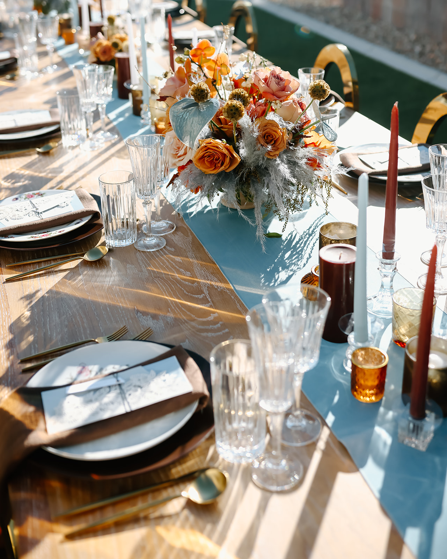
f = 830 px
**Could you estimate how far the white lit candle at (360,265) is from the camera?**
115.6 cm

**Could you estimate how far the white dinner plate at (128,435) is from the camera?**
108.4 cm

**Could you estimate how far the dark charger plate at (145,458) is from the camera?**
106.8 cm

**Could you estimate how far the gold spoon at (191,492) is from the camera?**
102.9 cm

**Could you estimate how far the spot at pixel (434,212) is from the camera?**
137.3 cm

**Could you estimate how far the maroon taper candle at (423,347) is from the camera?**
106.5 cm

